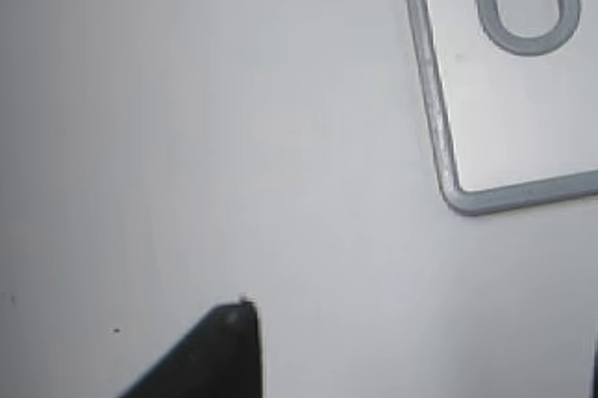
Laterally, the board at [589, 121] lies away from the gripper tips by 0.066 m to the right.
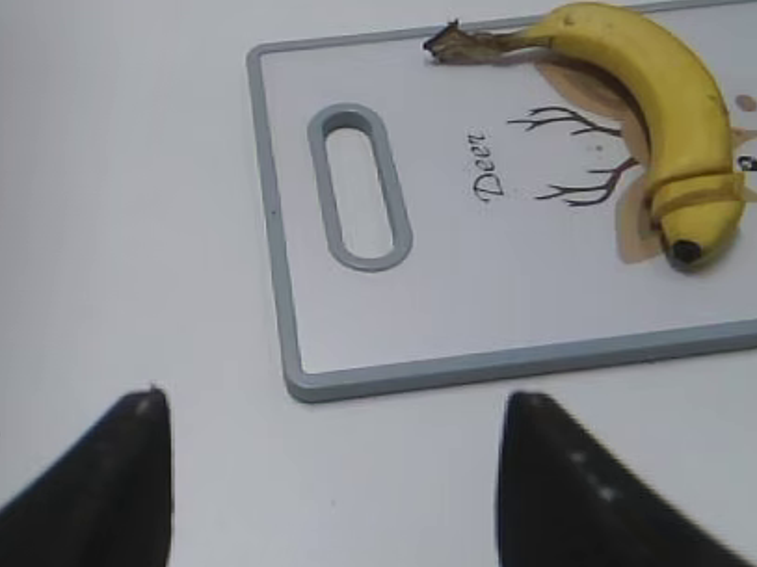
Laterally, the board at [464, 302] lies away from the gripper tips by 0.061 m to the right.
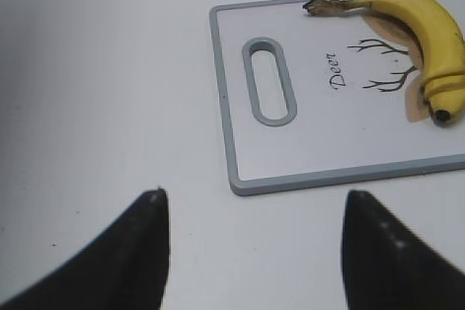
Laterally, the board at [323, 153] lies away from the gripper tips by 0.059 m to the right.
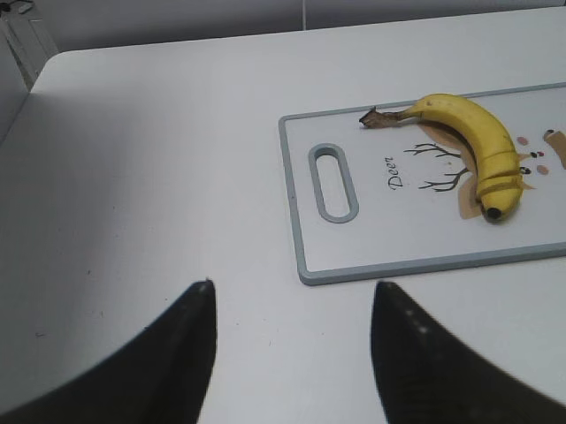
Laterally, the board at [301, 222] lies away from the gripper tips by 0.011 m to the right.
